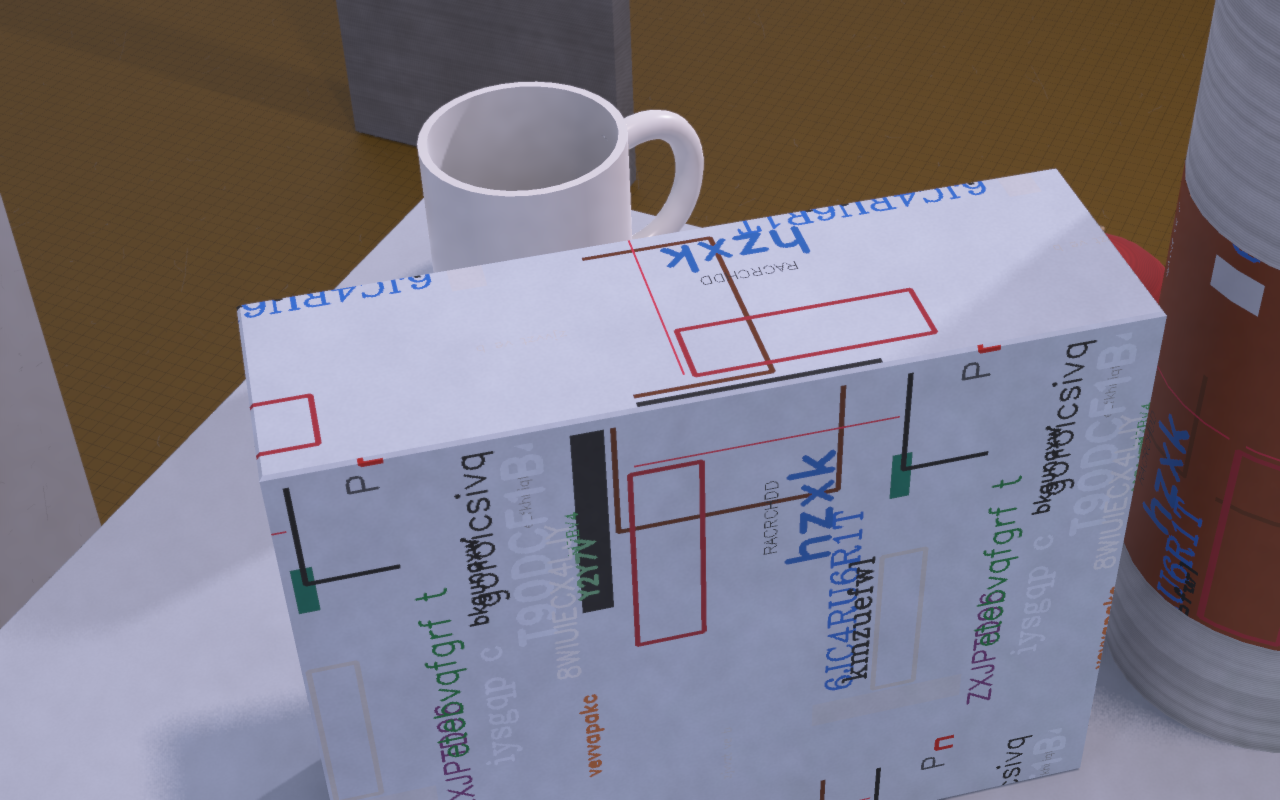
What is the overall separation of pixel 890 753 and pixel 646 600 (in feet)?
0.320

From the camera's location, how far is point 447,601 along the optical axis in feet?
1.346

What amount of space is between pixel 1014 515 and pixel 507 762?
0.134 metres

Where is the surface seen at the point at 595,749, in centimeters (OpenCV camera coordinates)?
(-1.1, 8.5, 45.4)

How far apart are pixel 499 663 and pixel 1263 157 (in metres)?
0.203

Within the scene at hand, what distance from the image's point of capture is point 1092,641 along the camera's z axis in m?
0.475

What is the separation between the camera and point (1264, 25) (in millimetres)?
396

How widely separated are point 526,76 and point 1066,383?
5.513 feet

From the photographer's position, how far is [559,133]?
64.0 cm

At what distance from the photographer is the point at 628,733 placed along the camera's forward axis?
1.488 feet

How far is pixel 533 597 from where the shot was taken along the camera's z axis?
1.365 ft

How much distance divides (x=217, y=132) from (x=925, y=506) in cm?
191.4

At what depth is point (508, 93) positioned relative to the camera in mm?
630

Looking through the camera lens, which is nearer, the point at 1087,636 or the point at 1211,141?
the point at 1211,141

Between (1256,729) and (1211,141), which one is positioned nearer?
(1211,141)

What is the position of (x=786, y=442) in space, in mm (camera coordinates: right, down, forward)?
(32, 9, 404)

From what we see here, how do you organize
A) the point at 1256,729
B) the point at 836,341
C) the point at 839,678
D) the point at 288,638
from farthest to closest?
the point at 288,638
the point at 1256,729
the point at 839,678
the point at 836,341

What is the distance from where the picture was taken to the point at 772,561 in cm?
42.7

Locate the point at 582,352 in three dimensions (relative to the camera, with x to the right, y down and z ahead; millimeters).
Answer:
(-12, -10, 403)

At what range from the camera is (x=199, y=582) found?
573 mm

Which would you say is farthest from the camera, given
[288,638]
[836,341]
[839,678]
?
[288,638]

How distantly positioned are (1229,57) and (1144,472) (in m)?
0.126

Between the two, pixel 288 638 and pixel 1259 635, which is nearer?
pixel 1259 635
